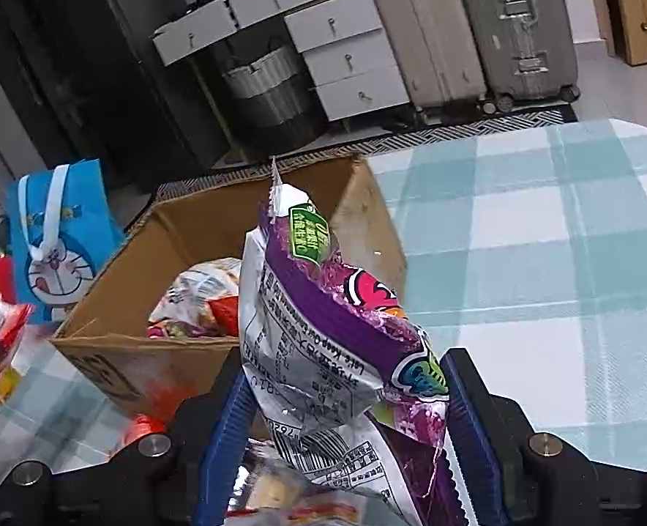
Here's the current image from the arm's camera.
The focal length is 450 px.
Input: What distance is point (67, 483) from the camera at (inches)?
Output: about 2.8 inches
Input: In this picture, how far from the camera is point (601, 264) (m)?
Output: about 0.286 meters
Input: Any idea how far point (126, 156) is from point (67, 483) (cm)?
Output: about 273.7 centimeters
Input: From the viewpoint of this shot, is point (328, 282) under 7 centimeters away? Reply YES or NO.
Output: NO
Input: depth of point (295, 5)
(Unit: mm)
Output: about 1637 millimeters
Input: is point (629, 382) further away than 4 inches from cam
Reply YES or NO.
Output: YES
